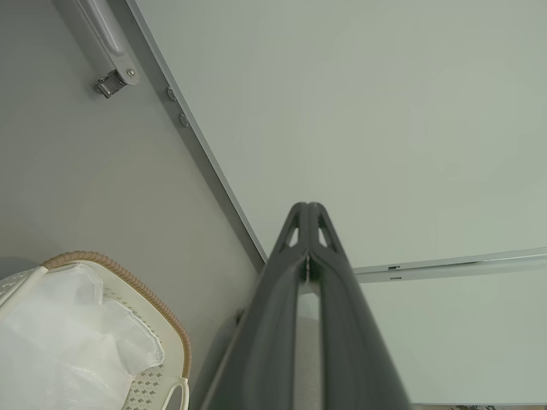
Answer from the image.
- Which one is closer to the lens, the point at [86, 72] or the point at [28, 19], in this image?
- Of the point at [86, 72] and the point at [28, 19], the lower depth value goes to the point at [28, 19].
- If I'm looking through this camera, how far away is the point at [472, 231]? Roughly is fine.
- Measured from the camera, the point at [472, 231] is 704mm away.
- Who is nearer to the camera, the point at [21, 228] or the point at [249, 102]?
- Looking at the point at [21, 228] and the point at [249, 102], what sits nearer the lens is the point at [21, 228].
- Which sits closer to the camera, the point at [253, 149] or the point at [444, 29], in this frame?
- The nearer to the camera, of the point at [253, 149] and the point at [444, 29], is the point at [444, 29].
